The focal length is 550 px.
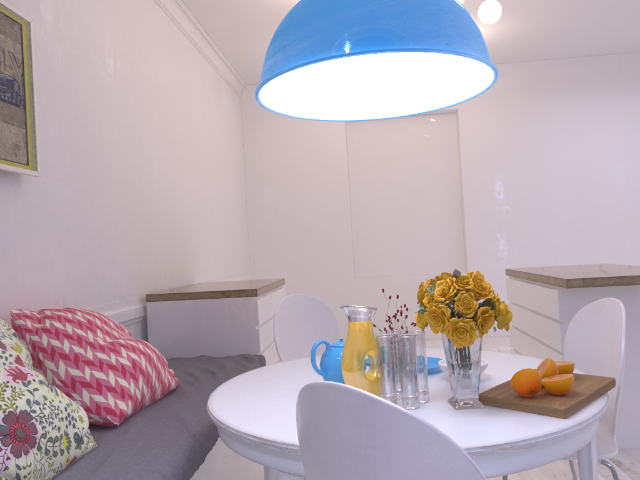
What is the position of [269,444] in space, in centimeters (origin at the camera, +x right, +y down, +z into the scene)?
(-11, 46, 124)

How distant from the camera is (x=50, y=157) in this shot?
2391 mm

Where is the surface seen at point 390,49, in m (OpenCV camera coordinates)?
(0.13, -0.36, 1.04)

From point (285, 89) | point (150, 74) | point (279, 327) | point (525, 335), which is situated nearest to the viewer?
point (285, 89)

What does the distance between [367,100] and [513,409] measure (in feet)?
2.97

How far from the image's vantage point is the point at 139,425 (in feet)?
6.17

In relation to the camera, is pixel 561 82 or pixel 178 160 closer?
pixel 178 160

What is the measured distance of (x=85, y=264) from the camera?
264cm

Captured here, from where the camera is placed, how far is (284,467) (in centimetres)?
125

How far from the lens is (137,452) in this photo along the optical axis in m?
1.64

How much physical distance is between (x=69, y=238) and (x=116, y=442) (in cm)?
113

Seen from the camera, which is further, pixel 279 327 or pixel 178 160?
pixel 178 160

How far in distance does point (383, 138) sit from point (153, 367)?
4.62 meters

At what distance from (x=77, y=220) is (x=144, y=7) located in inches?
66.9

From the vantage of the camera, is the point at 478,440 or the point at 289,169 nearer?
the point at 478,440

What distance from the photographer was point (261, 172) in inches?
244

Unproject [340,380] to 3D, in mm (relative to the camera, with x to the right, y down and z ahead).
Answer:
(59, 408, 1603)

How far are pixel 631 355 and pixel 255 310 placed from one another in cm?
194

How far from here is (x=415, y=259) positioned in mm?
6174

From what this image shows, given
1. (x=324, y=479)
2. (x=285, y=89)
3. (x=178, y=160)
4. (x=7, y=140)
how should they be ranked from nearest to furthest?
(x=324, y=479) → (x=285, y=89) → (x=7, y=140) → (x=178, y=160)

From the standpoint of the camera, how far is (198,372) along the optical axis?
2.71m

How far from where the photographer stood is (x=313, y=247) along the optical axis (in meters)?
6.14

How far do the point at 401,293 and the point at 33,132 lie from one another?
4483 mm
